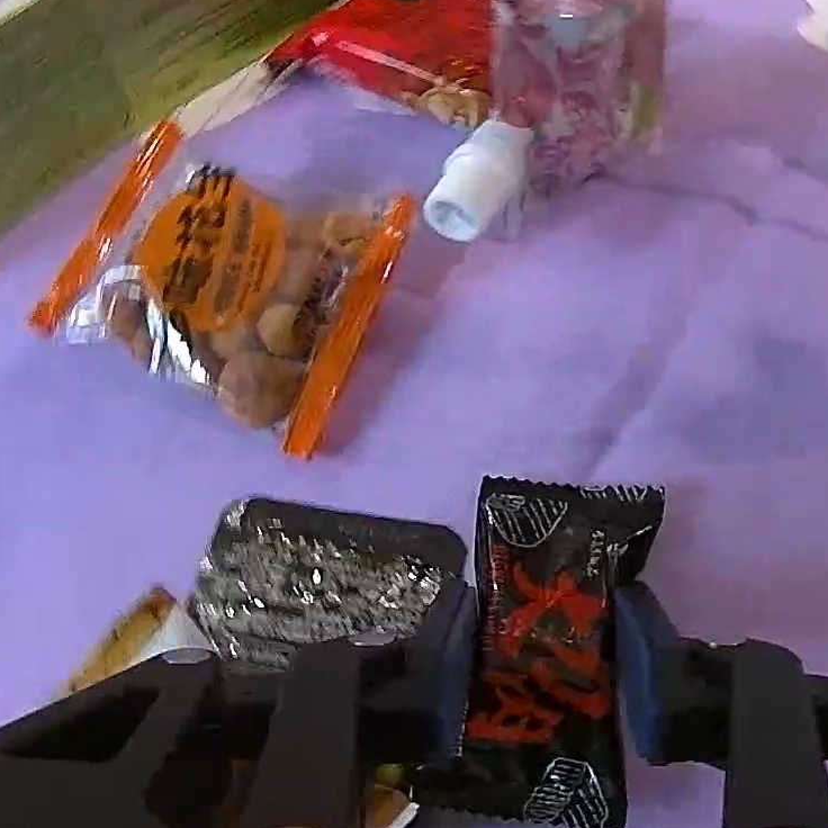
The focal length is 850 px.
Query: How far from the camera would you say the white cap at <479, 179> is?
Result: ~19.7 cm.
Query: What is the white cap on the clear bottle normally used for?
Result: Closing the bottle
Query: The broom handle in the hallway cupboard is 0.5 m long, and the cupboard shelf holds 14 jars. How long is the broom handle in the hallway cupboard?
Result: The broom handle is 0.5 m long.
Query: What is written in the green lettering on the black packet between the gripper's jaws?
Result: The large lettering on that black packet is red, not green.
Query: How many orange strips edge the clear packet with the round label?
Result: Two
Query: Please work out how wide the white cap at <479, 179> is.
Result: ~1.9 cm.
